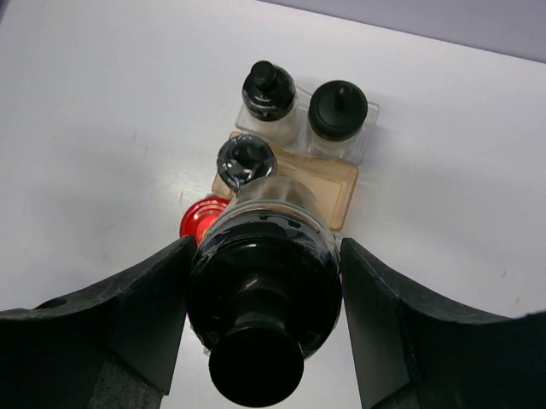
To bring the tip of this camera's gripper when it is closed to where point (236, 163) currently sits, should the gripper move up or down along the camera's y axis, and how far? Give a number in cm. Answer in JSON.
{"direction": "up", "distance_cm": 5.9}

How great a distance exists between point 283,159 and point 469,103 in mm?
272

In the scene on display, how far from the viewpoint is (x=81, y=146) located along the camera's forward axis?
48.1 cm

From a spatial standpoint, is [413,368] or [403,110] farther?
[403,110]

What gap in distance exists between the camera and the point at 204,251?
0.12 m

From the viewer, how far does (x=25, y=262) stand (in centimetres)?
46.2

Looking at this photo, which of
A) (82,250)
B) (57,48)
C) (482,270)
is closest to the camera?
(482,270)

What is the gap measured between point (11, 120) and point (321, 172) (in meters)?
0.47

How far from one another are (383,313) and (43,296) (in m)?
0.52

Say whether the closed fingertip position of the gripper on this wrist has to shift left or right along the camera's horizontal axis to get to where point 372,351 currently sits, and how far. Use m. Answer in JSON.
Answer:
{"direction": "right", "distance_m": 0.031}

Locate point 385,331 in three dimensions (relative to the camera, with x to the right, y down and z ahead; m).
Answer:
(0.026, 0.032, 0.082)

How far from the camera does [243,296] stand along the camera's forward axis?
103mm

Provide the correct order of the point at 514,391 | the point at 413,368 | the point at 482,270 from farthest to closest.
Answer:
the point at 482,270, the point at 413,368, the point at 514,391

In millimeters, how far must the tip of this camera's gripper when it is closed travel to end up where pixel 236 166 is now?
209

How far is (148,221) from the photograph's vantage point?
461 millimetres

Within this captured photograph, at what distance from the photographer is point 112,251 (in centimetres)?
45.7

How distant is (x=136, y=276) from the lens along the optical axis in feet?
0.32

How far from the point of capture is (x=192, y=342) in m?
0.43

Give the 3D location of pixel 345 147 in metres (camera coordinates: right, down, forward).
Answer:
(0.073, -0.062, 0.377)

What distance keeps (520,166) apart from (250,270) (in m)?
0.47

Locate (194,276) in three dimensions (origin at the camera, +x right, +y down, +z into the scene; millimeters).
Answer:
(-29, 25, 115)

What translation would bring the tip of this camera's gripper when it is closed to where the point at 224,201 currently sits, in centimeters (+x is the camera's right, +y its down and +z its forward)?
(-4.7, -2.0, 17.2)

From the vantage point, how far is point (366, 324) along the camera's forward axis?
0.330 ft

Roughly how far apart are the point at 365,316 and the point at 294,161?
0.33m

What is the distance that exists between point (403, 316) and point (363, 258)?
0.04 m
